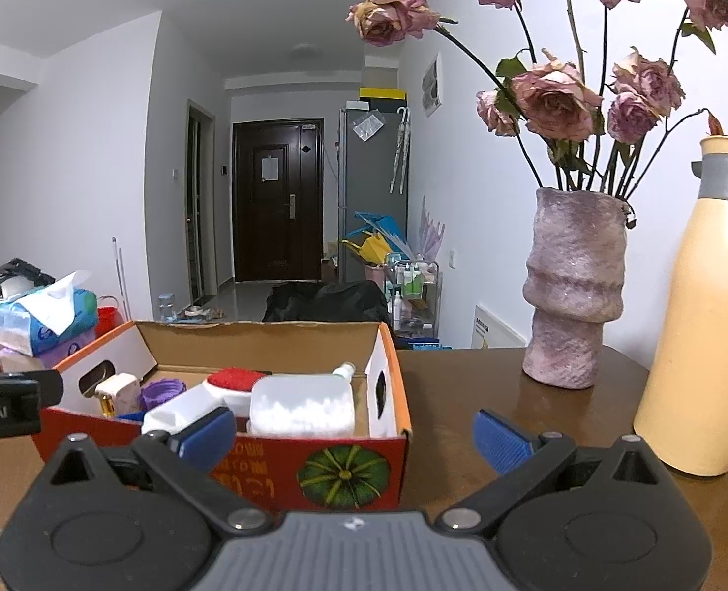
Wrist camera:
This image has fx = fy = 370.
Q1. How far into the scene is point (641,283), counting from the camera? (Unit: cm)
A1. 55.0 cm

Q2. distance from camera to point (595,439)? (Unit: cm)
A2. 29.5 cm

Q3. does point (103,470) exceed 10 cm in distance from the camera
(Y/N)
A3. N

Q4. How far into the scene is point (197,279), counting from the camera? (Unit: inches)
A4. 138.8 in

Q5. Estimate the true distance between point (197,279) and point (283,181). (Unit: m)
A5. 1.730 m

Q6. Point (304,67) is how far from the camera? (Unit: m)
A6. 3.780 m

